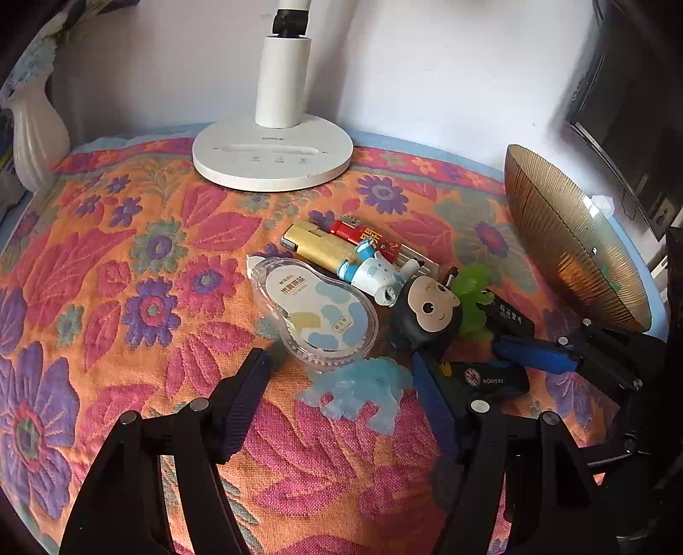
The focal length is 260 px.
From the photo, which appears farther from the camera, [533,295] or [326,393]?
[533,295]

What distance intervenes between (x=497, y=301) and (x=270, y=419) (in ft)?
0.519

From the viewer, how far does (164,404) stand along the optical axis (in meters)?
0.095

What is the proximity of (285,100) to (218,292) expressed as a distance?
0.200m

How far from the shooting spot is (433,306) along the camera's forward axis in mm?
117

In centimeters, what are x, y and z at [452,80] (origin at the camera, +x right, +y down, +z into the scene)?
(15.7, -28.2, 25.2)

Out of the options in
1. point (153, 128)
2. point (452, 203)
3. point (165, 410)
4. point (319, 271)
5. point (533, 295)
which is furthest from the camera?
point (153, 128)

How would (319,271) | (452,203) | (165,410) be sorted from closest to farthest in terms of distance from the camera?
(165,410)
(319,271)
(452,203)

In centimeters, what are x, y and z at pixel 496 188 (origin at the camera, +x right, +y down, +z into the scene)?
(21.1, -12.9, 28.7)

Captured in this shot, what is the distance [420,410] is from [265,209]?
163 mm

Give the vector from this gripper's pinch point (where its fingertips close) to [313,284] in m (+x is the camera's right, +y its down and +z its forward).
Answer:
(-0.012, -0.035, 0.001)

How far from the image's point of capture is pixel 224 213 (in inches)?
6.66

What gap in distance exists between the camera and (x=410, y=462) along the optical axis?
10.3cm

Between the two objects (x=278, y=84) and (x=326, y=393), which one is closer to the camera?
(x=326, y=393)

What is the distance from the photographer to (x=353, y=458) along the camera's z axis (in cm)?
10.1

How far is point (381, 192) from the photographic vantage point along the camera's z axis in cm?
22.0

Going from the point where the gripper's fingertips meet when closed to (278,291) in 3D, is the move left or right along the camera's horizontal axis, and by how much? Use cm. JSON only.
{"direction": "left", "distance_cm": 2.9}

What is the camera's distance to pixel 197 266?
0.465 ft

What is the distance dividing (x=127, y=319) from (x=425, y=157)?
0.328m

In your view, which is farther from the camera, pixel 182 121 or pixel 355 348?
pixel 182 121

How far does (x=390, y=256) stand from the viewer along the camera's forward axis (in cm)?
16.1

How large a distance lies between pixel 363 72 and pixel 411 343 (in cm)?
32.5

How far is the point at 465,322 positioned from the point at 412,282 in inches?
1.81

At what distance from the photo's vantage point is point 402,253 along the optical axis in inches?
6.63

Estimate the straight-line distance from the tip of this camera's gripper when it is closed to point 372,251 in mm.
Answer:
56

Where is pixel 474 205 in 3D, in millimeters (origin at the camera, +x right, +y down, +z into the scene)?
(147, -86, 247)

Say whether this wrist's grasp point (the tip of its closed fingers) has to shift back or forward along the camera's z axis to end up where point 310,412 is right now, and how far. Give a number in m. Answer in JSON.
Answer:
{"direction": "back", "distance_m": 0.020}
